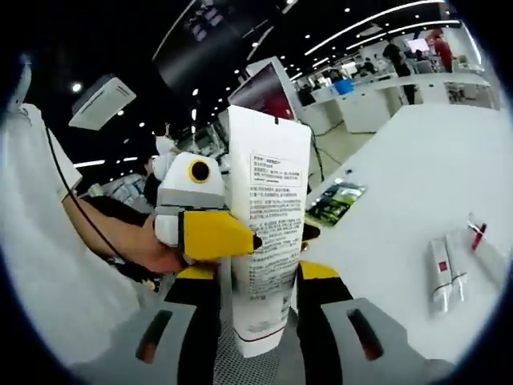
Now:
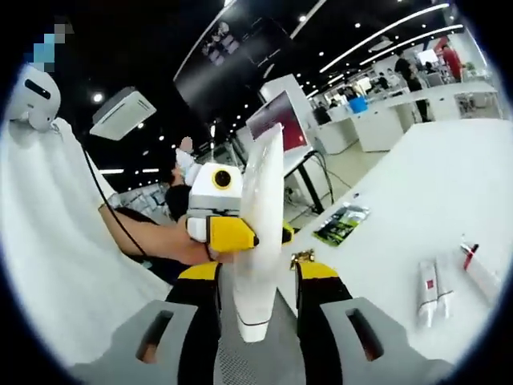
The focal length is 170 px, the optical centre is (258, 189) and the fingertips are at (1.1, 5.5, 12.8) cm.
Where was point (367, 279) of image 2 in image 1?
[372, 262]
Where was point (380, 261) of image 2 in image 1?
[384, 242]
